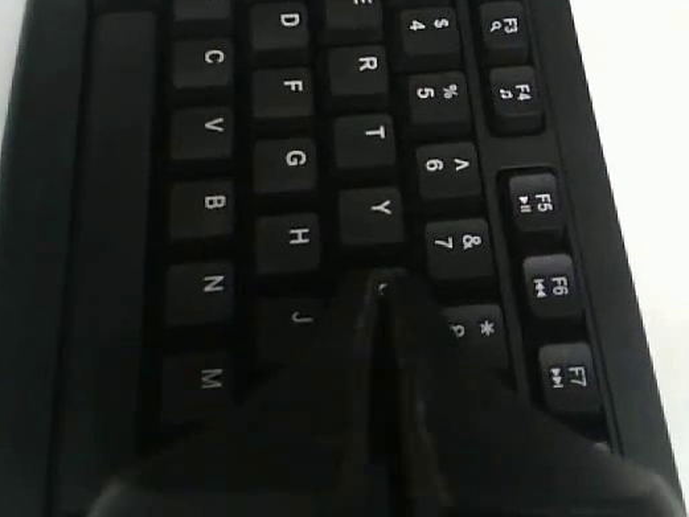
To be in line with the keyboard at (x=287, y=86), the fingertips should slide 0.022 m left.
To bring the jaws onto the keyboard vertically in the wrist view, the gripper should travel 0.038 m up.
Projected onto the approach axis, the distance from the fingertips to the keyboard comes to 0.055 m.
